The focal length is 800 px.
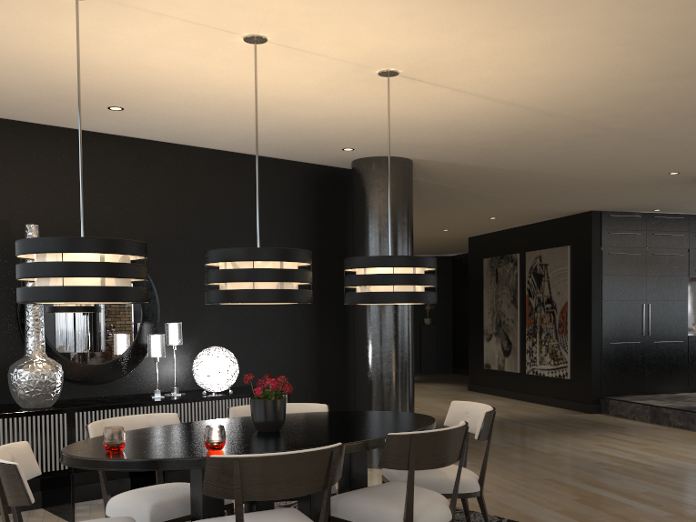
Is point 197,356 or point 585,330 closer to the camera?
point 197,356

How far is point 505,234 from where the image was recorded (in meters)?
13.1

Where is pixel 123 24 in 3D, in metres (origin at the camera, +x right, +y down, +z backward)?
(-1.06, -1.11, -3.94)

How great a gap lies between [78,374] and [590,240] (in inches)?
287

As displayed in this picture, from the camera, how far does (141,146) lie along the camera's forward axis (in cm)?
634

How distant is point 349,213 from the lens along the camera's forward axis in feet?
25.1

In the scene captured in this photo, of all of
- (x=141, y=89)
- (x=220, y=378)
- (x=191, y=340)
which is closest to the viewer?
(x=141, y=89)

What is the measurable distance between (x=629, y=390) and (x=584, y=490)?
17.3 feet

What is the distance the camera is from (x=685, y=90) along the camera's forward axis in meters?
5.13

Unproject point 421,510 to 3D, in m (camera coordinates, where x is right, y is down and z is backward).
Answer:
(0.36, 1.21, -3.80)

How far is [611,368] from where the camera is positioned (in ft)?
35.3

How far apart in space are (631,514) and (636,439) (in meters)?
3.39

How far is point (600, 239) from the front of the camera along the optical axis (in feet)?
35.6

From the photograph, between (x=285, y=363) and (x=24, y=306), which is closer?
(x=24, y=306)

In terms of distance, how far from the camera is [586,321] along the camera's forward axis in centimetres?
1085

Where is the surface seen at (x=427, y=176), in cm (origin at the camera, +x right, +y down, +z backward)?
(79, -83, -816)

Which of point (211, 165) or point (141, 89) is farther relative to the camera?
point (211, 165)

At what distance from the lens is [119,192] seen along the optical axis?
6193 mm

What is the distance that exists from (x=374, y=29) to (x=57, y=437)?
322 cm

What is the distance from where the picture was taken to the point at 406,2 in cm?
370

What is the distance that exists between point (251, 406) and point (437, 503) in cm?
105

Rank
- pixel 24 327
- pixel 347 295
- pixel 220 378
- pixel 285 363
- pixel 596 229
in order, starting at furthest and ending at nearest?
pixel 596 229
pixel 285 363
pixel 220 378
pixel 24 327
pixel 347 295

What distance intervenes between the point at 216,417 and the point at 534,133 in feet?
10.6
